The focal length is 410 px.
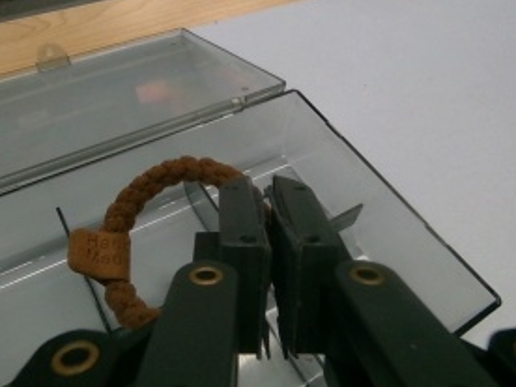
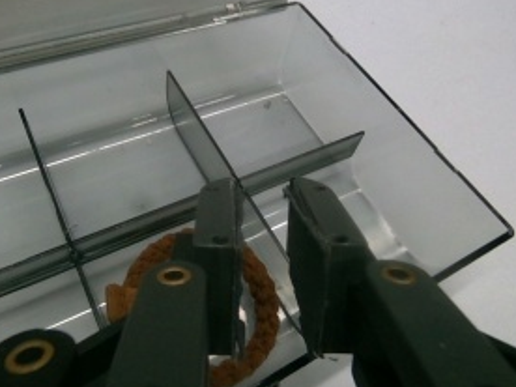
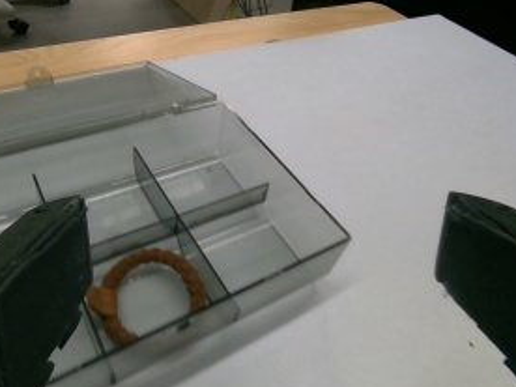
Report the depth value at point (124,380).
17.5 centimeters
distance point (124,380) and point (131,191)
11.1 centimeters
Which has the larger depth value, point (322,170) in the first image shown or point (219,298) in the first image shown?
Point (322,170) in the first image shown
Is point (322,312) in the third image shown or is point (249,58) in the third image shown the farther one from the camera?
Point (249,58) in the third image shown
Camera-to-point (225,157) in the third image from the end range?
20.9 centimeters
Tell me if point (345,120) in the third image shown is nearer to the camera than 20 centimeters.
No
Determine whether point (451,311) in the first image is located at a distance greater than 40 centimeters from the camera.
No
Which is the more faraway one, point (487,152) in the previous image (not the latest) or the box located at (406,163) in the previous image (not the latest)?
Point (487,152) in the previous image (not the latest)
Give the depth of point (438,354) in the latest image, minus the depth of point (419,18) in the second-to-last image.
-5.4 centimeters
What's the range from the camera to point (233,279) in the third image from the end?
7.1 centimeters
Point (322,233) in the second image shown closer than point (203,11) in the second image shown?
Yes
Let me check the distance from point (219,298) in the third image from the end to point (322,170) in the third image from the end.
14.4 centimeters
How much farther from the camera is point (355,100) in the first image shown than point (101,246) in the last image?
7.4 centimeters
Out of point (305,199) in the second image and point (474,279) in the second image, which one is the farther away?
Point (474,279) in the second image
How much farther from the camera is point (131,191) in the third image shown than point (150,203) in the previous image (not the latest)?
8.9 centimeters
